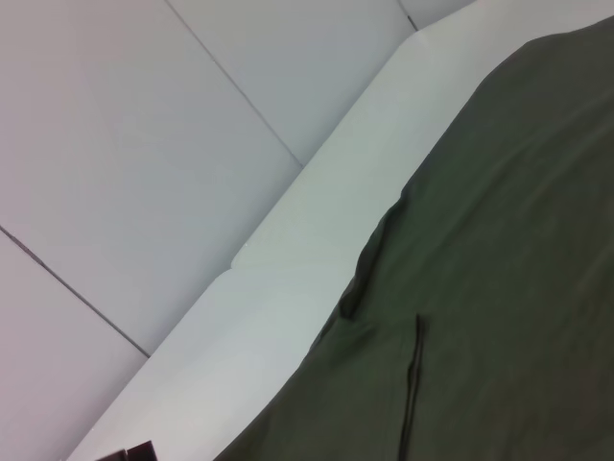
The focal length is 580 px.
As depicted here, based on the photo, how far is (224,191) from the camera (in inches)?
34.98

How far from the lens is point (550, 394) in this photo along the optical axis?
0.32 meters

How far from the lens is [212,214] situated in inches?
34.41

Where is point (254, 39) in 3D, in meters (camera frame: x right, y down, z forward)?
(-0.092, -0.308, 0.930)

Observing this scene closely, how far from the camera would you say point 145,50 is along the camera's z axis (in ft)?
2.70

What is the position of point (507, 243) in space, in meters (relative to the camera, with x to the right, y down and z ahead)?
(0.147, 0.008, 0.441)

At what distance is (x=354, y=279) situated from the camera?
1.748 ft

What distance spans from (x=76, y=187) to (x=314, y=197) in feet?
1.03

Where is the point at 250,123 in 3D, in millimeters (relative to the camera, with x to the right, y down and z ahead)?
(-98, -174, 922)

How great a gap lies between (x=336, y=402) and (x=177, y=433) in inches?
8.72

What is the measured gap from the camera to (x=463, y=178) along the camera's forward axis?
0.56 m

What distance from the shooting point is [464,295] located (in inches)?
16.83

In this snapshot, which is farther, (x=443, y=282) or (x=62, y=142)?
(x=62, y=142)

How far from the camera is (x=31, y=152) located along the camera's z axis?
729mm

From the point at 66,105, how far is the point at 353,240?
42.0cm

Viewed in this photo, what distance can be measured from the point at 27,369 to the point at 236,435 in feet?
1.16

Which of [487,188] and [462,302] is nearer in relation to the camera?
[462,302]

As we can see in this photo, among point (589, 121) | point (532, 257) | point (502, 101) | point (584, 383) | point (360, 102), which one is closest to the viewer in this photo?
point (584, 383)

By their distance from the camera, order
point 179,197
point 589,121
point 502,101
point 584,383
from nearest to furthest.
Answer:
point 584,383
point 589,121
point 502,101
point 179,197

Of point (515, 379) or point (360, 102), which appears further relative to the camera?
point (360, 102)

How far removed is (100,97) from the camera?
2.564 ft

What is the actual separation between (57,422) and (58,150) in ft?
1.12

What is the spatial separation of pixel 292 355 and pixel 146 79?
0.48 m
